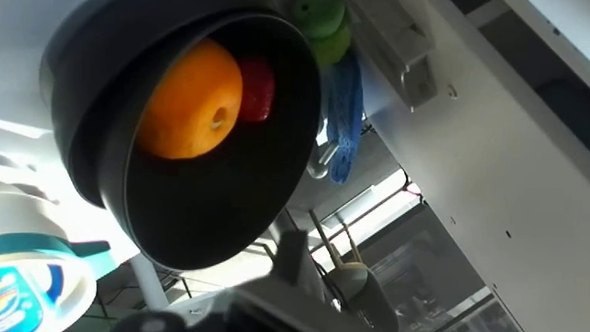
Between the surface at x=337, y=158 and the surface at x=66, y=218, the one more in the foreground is the surface at x=66, y=218.
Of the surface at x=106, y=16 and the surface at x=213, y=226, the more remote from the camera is the surface at x=213, y=226.
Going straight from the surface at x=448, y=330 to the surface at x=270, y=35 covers 146.2 in.
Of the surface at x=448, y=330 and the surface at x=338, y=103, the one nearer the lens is the surface at x=338, y=103.
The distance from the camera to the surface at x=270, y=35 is 14.6 in.
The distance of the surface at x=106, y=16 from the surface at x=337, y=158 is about 8.6 in.
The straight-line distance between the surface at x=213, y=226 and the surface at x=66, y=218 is 3.9 in.
